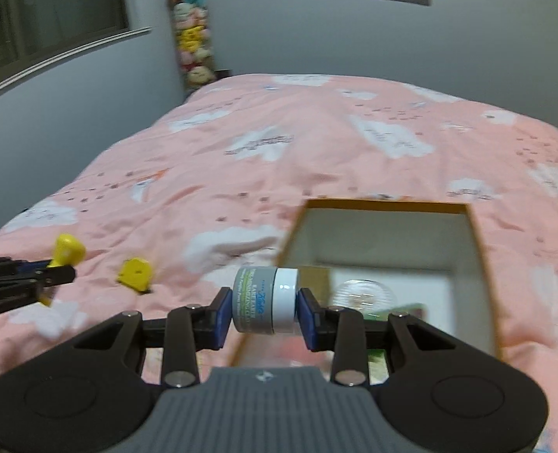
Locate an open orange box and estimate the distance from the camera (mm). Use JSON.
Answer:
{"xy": [477, 244], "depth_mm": 260}

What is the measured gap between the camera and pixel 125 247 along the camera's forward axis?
18.14 inches

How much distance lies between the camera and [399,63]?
5.597 ft

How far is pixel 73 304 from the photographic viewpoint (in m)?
0.360

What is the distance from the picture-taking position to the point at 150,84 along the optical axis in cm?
176.0

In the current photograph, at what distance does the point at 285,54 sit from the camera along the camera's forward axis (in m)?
1.906

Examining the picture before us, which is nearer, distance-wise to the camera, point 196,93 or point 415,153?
point 415,153

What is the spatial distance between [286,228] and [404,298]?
0.214 meters

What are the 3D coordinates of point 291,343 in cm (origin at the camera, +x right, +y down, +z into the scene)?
(1.4, 12.2, 28.8)

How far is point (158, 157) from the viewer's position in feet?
2.358

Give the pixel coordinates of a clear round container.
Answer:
(364, 294)

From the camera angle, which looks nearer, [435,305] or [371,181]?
[435,305]

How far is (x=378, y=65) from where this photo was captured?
69.63 inches

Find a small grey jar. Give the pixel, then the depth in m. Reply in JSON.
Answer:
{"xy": [265, 300], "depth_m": 0.128}

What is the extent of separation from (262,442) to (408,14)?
87.39 inches

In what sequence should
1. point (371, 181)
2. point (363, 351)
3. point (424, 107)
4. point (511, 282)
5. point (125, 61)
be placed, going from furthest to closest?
point (125, 61) > point (424, 107) > point (371, 181) > point (511, 282) > point (363, 351)

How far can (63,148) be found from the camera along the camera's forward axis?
122.5cm

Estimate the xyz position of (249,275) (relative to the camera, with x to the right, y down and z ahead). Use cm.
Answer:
(-1.4, 2.3, 13.5)

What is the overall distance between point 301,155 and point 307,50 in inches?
65.73

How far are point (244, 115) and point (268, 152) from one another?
0.192 meters
